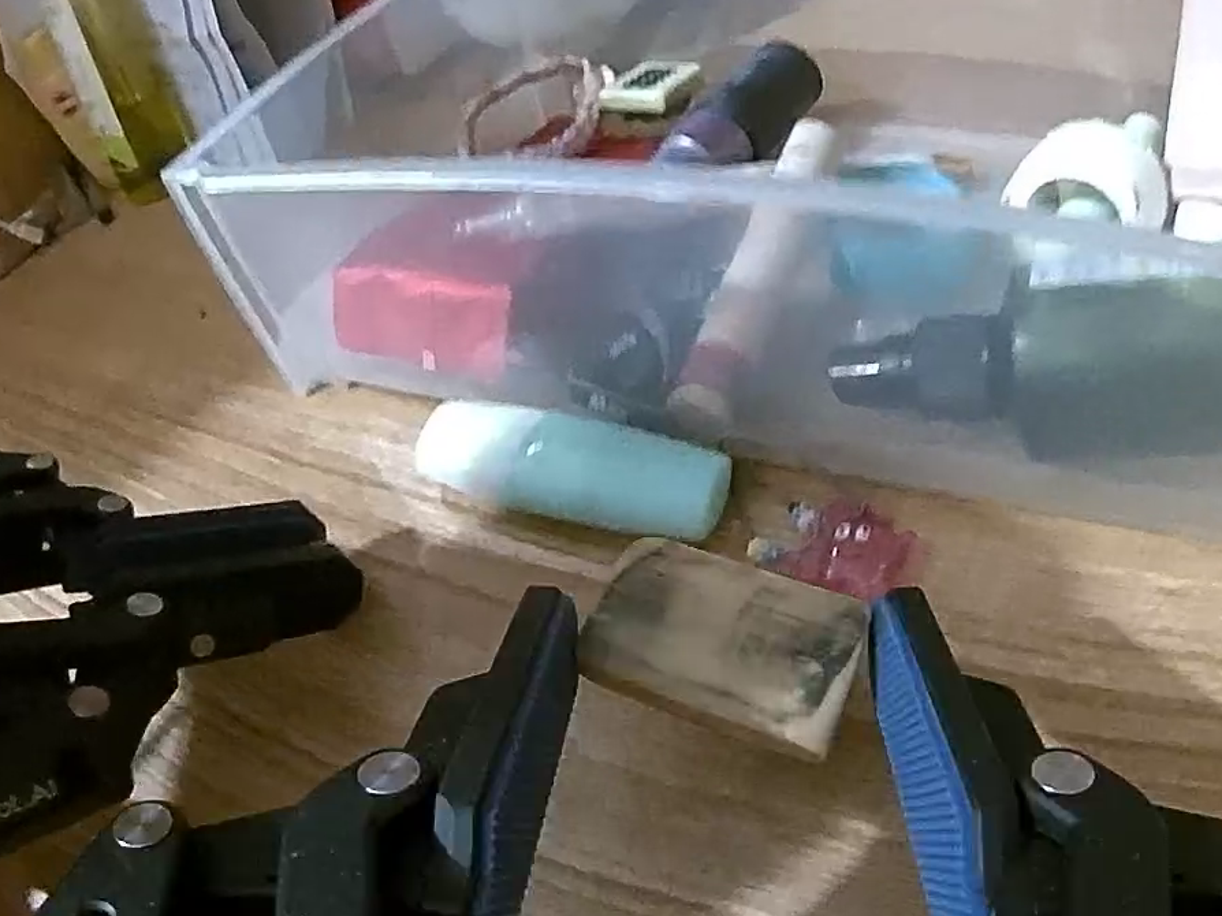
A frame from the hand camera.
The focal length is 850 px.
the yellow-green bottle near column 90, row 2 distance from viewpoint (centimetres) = 26.5
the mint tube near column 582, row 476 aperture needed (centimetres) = 2.4
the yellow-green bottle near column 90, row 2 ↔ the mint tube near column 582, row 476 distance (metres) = 0.327
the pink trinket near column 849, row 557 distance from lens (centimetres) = 16.2
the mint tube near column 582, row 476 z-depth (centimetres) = 17.4
